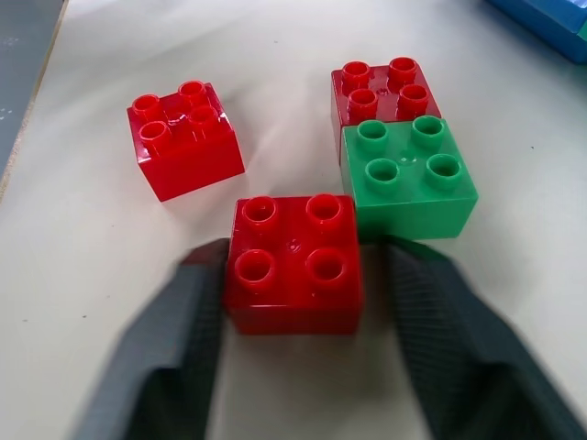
The vector from the green block seen at column 406, row 178 to the small red studded plastic brick seen at column 392, row 92 has a length of 5 centimeters.
The width across the red block seen at column 294, row 268 works out to 3 centimeters.
Seen from the camera, the small red studded plastic brick seen at column 392, row 92 lies at a depth of 13 centimeters.
